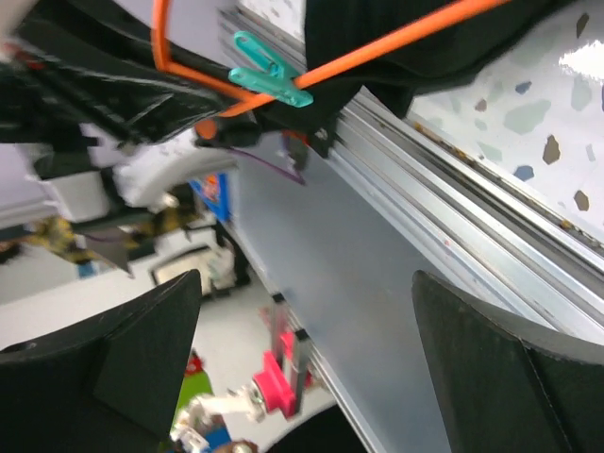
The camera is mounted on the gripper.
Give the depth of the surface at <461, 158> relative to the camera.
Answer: 32.0 centimetres
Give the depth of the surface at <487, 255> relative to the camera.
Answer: 32.3 centimetres
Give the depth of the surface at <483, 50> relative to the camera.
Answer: 25.0 centimetres
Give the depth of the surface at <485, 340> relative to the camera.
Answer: 8.8 centimetres
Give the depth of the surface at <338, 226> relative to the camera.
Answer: 54.1 centimetres
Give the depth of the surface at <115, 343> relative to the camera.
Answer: 8.3 centimetres
